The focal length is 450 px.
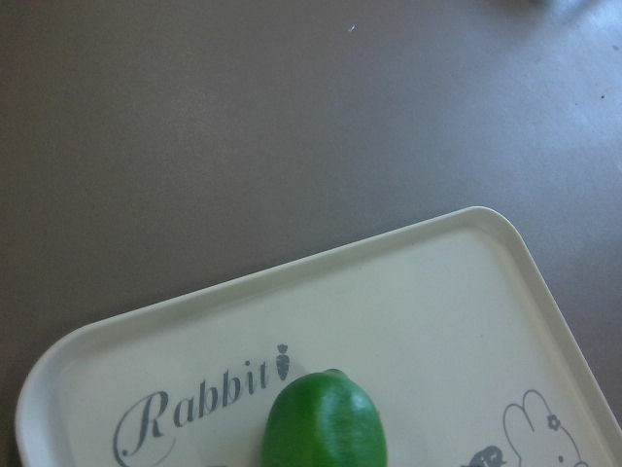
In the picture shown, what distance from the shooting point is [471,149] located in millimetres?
350

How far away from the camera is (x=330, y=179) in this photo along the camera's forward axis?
28.3 centimetres

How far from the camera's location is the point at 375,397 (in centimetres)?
24.0

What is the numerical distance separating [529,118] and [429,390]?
27.0 centimetres

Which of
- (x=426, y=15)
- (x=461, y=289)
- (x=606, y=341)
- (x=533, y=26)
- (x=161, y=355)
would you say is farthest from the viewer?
(x=533, y=26)

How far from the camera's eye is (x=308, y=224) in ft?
0.87

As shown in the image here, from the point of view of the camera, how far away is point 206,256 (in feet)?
0.76

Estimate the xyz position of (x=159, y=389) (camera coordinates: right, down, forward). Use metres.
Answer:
(-0.067, 0.068, 0.199)

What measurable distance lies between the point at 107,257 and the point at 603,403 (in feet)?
1.02

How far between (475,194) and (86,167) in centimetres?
25.7

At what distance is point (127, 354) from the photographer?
19.9cm

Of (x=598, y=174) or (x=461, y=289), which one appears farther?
(x=598, y=174)

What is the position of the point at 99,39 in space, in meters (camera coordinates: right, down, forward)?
(-0.119, -0.110, 0.252)

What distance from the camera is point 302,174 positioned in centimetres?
27.6

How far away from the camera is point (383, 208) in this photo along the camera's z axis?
0.957 ft

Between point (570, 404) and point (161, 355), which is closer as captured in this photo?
point (161, 355)

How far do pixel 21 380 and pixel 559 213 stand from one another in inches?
14.76

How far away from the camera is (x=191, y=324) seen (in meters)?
0.21

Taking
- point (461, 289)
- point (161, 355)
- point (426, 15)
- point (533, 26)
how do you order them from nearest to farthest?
point (161, 355), point (461, 289), point (426, 15), point (533, 26)

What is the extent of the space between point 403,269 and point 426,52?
0.655 feet

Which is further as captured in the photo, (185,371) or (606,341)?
(606,341)

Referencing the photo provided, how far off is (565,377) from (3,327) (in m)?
0.32

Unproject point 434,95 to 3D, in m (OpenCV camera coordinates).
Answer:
(0.097, -0.110, 0.355)
